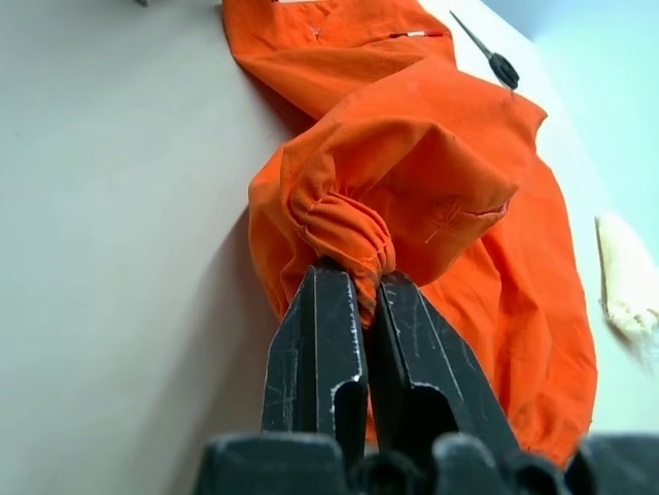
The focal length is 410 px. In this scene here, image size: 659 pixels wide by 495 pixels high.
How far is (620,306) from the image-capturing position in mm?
382

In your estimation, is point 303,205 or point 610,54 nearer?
point 303,205

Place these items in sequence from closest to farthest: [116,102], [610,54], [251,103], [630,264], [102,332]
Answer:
[102,332]
[116,102]
[251,103]
[630,264]
[610,54]

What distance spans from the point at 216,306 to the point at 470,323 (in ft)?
0.43

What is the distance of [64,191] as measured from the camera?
0.464 feet

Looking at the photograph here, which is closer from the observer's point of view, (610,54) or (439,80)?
(439,80)

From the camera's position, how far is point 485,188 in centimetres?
10.9

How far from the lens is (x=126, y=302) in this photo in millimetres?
138

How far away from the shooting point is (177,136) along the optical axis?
0.18 m

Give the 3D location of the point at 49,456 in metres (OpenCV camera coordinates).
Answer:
(-0.074, 0.057, 0.109)

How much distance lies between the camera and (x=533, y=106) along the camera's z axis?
162mm

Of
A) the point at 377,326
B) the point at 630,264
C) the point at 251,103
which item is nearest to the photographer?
the point at 377,326

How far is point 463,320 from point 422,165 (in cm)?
13.0

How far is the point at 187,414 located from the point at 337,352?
0.310ft

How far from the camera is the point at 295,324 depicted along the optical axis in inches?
2.71

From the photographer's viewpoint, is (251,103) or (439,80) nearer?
(439,80)

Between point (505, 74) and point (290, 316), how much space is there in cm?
57.9

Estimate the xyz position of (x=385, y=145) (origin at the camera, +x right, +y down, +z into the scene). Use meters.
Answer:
(0.015, -0.024, 0.098)

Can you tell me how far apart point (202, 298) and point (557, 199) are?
339 mm

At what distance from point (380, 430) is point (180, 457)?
0.09m

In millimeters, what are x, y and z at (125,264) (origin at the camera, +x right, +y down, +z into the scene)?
(-70, 7, 143)

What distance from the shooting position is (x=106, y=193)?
0.493ft

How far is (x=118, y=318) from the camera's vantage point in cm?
13.4
